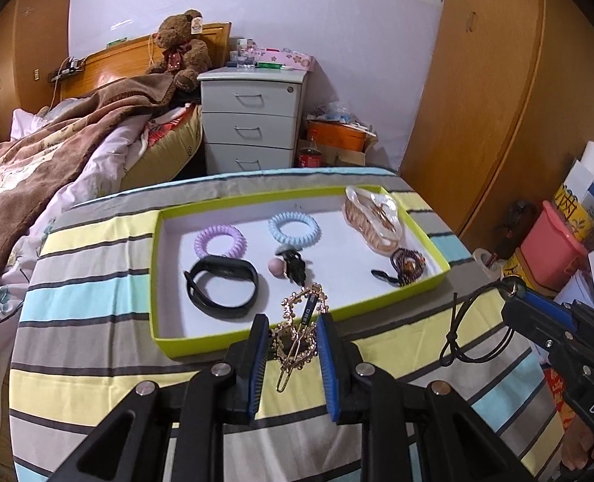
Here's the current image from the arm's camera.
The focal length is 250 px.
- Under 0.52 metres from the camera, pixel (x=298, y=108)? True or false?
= False.
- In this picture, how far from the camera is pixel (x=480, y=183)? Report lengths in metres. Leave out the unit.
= 0.608
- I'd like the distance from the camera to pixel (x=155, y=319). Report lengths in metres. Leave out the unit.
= 0.158
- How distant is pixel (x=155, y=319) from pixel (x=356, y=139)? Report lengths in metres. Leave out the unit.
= 1.198
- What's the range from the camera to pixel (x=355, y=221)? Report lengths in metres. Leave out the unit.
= 0.289
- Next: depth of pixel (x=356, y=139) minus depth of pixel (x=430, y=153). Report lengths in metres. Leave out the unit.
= 0.155
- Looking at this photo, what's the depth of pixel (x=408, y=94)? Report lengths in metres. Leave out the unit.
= 1.131
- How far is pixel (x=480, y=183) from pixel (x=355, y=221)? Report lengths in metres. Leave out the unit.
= 0.604
